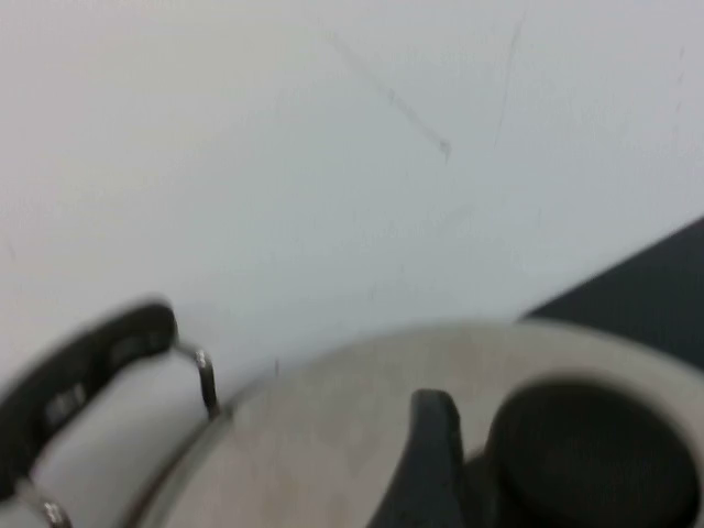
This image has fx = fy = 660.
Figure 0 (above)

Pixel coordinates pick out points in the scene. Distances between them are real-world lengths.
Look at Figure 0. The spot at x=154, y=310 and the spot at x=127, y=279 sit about 3.0 cm from each other.
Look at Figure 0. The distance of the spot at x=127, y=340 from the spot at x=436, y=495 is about 19.6 cm.
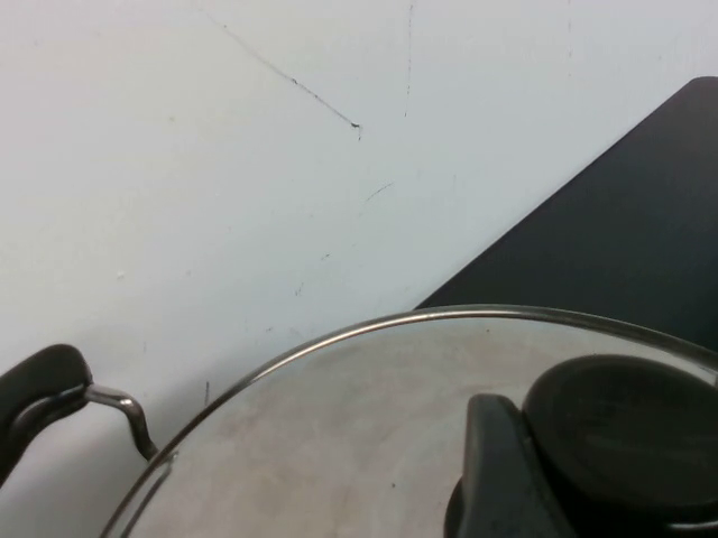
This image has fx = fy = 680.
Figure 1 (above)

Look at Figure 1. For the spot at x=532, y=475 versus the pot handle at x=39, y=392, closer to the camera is the spot at x=532, y=475.
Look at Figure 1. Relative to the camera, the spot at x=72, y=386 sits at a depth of 20.9 cm.
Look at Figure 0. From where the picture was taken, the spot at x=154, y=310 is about 26.1 cm away.
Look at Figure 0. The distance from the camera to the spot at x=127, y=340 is 25.0 cm.
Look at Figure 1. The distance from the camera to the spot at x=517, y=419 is 10.0 cm.
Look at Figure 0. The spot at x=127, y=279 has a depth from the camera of 28.3 cm.
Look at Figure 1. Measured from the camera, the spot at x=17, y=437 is 19.5 cm away.
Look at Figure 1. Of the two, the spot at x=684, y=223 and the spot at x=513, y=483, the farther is the spot at x=684, y=223.
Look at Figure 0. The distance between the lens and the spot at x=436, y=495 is 7.8 cm.
